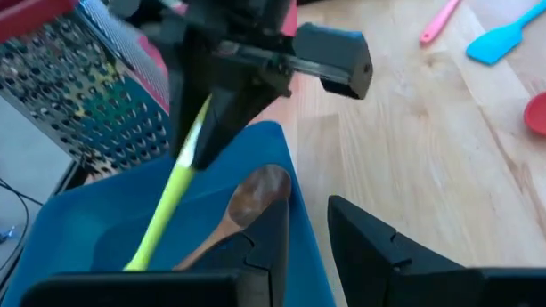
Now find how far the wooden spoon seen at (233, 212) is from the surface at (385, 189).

0.142 m

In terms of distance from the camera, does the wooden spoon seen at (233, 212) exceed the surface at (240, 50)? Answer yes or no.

yes

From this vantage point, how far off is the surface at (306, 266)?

0.239 m

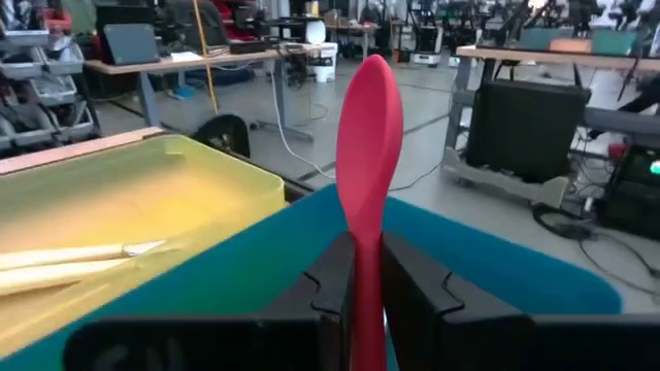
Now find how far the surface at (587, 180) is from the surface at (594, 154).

0.179 m

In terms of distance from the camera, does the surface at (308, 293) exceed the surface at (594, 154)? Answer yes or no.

no

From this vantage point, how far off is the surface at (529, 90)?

1.883 m

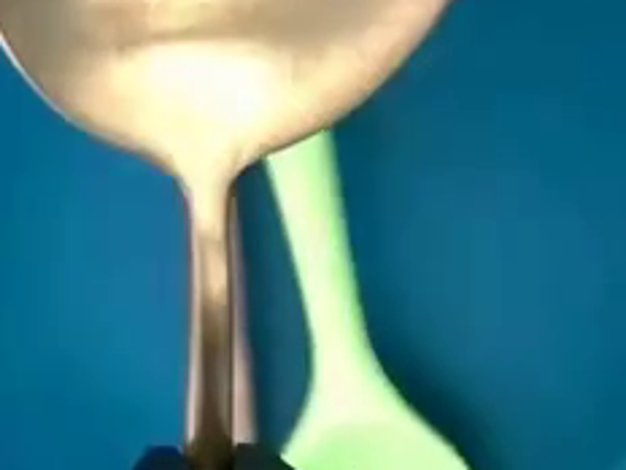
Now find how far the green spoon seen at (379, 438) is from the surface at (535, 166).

0.061 m

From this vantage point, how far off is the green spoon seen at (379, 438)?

0.184 m

